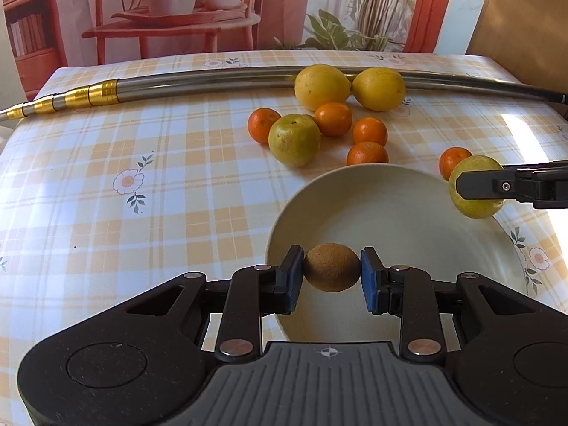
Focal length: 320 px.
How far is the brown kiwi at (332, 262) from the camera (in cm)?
14.4
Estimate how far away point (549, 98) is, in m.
0.530
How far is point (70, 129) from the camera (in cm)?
27.5
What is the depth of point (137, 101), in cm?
32.7
